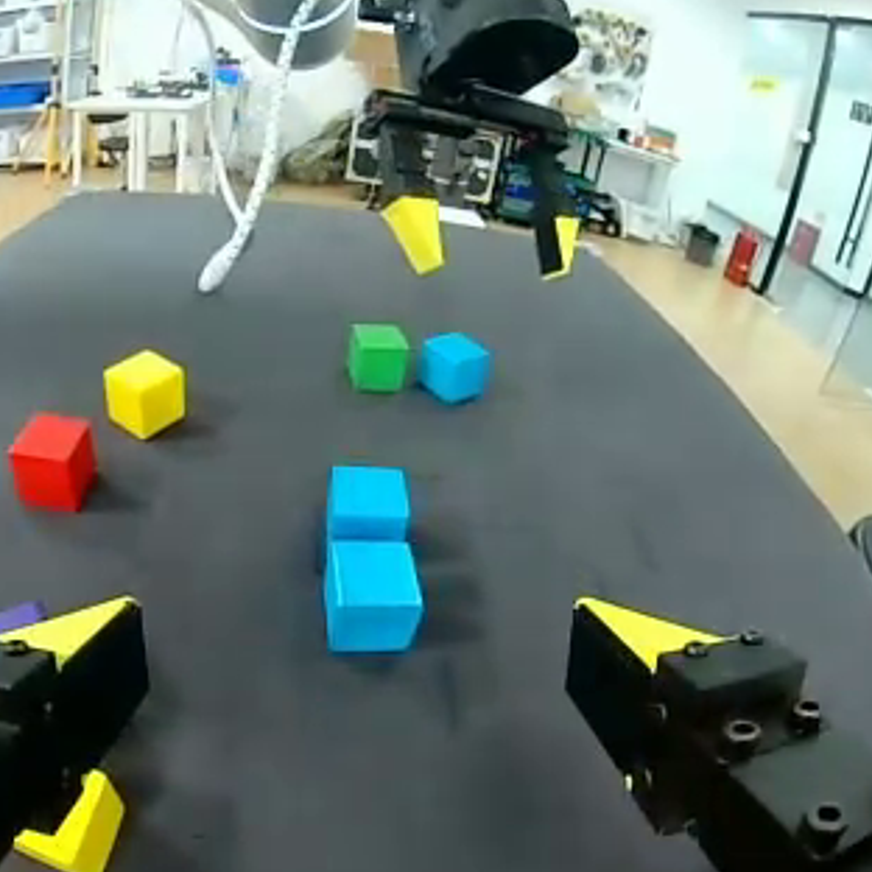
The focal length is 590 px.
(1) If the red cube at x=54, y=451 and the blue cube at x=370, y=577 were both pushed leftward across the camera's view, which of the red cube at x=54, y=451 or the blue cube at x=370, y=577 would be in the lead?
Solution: The red cube
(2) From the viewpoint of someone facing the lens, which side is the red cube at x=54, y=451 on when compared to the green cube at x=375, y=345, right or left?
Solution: Right
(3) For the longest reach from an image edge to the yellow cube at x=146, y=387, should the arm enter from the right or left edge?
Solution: Right
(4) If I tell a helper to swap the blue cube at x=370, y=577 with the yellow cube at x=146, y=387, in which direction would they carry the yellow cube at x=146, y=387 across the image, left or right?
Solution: Right
